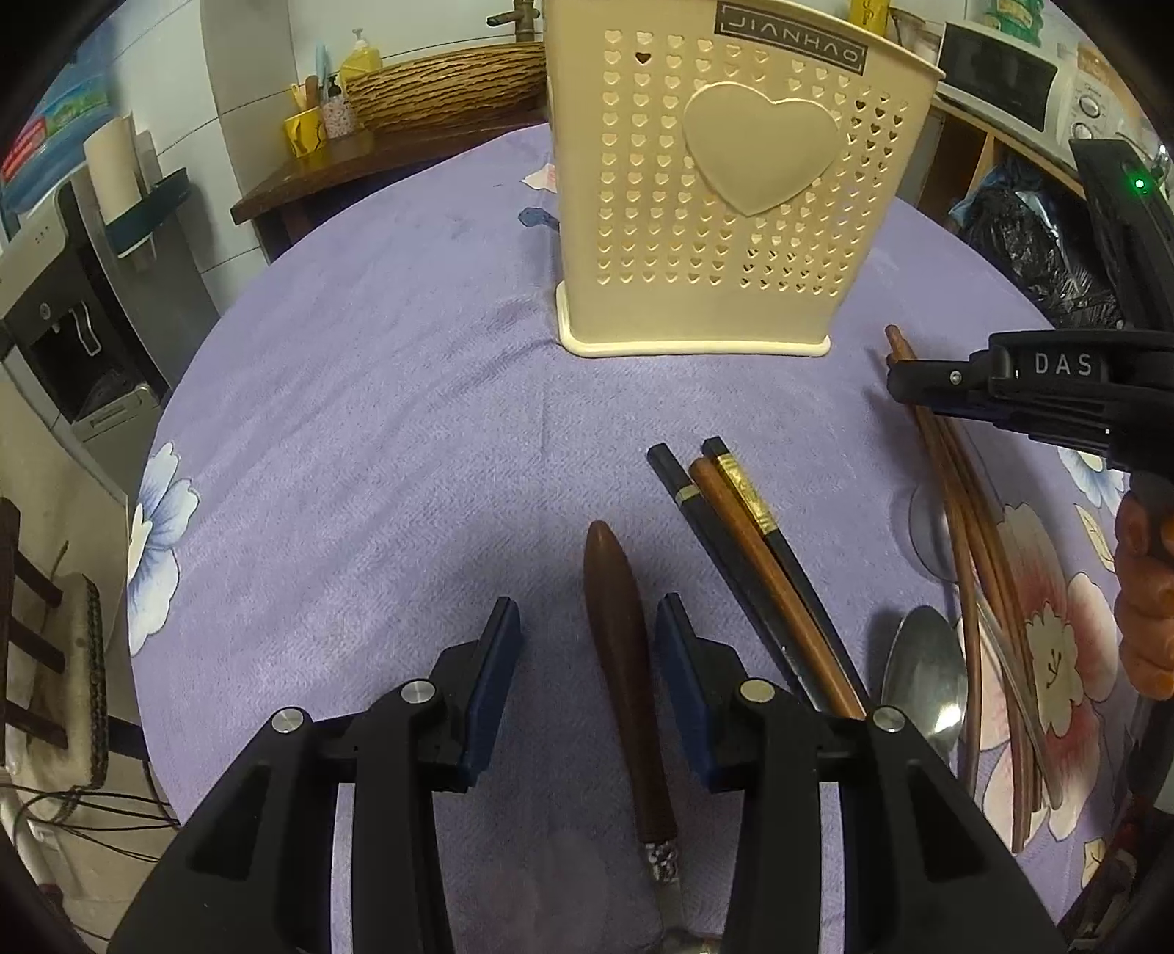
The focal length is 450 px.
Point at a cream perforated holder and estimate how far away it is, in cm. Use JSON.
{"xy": [731, 147], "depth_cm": 10.5}
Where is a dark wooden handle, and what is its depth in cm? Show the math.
Pixel: (609, 584)
Opposite edges: (607, 685), (651, 677)
Apparent size = sqrt((651 - 607)**2 + (685 - 677)**2) = 45 px
Actual size ~ 1.2 cm
Depth = focal length * actual size / apparent size = 450 * 1.2 / 45 = 12.0 cm
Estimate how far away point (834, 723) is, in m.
0.070
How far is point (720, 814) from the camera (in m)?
0.095
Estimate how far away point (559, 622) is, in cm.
12.5
